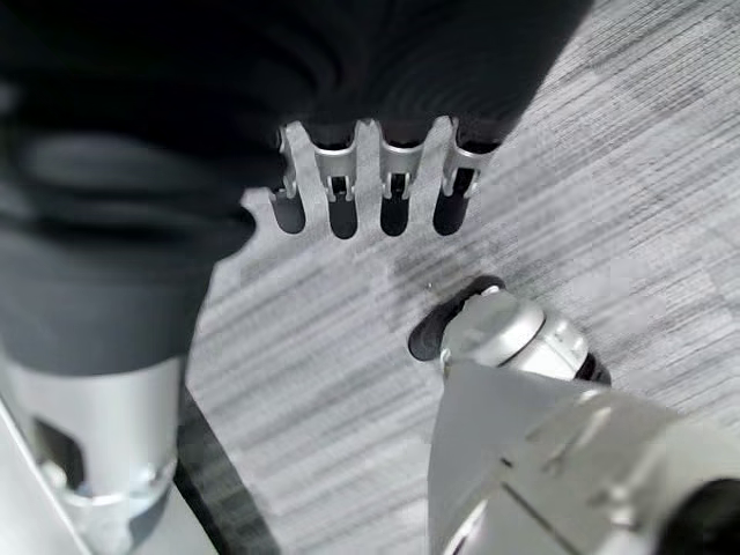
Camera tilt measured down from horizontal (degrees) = 86
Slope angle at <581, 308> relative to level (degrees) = 0
